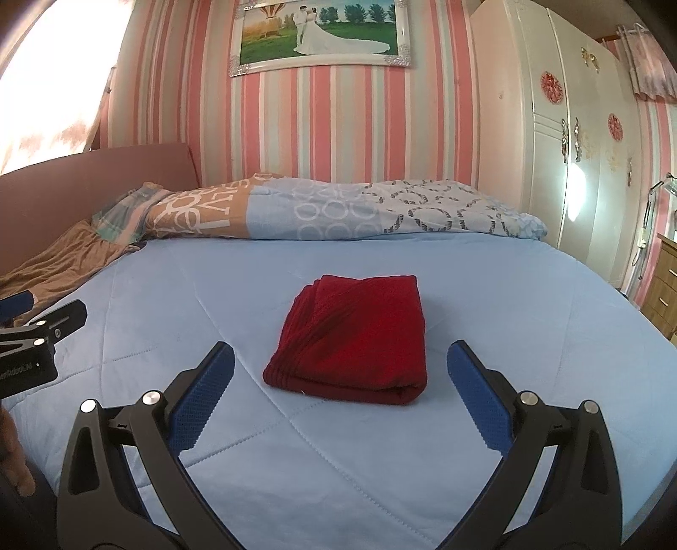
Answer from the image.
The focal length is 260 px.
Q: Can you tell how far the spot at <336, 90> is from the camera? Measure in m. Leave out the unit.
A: 1.54
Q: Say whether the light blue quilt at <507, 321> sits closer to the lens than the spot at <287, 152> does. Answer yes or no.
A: Yes
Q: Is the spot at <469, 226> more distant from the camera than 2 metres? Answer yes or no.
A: No
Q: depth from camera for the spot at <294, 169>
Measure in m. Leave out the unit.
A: 1.80
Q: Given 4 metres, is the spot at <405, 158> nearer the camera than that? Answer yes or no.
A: Yes
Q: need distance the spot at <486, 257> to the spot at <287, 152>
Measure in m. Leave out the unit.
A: 1.55
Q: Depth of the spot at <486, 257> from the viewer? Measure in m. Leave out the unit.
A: 0.75
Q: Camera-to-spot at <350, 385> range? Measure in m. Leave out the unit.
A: 0.30
